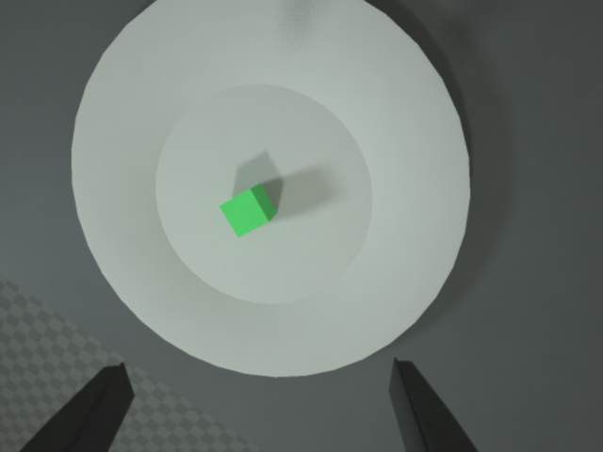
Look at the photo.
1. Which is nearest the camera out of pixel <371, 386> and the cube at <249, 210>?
The cube at <249, 210>
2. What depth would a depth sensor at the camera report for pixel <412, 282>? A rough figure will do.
0.22m
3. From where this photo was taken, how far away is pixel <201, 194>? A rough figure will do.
0.23m
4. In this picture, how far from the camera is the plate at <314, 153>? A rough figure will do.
0.21m
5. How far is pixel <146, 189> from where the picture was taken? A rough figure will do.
0.23m
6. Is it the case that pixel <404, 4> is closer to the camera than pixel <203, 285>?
Yes
